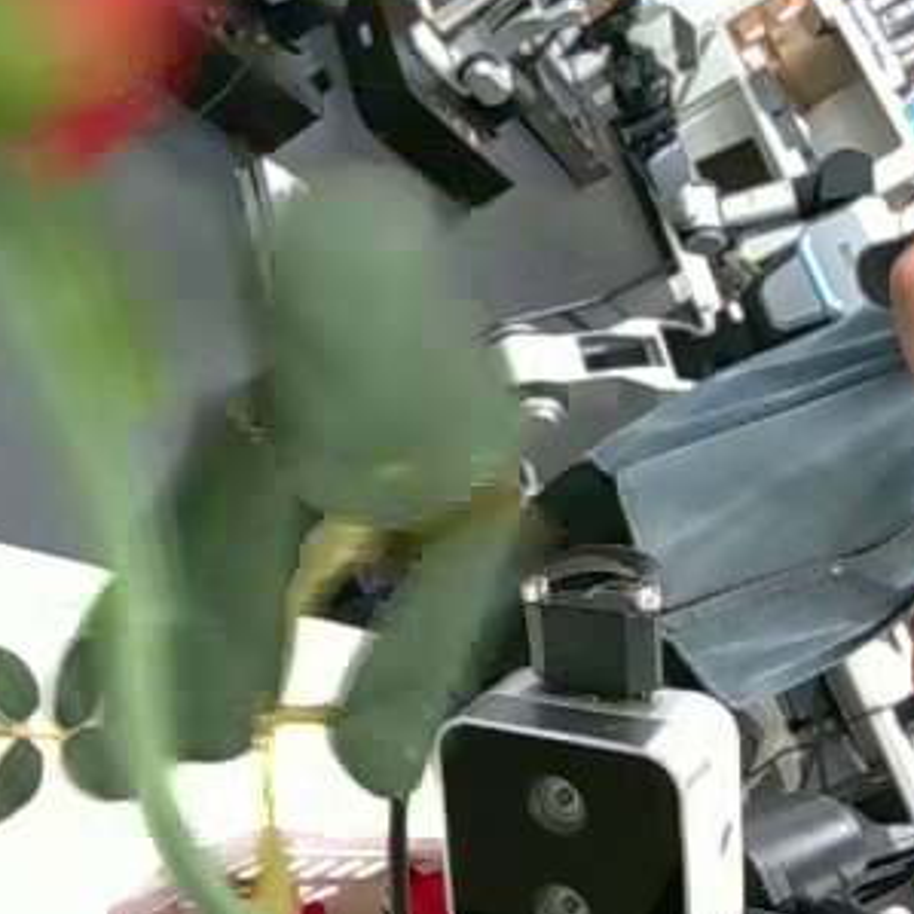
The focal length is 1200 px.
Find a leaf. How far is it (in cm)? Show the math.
Location: (19, 774)
Edges: (15, 741), (15, 811)
Size in the image = 811 - 741 = 70 px
Real size ~ 3.5 cm
Depth = focal length * real size / size in the image = 1200 * 3.5 / 70 = 60.0 cm
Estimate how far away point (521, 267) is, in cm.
425.5
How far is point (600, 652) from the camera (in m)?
0.199
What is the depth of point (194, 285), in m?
2.346
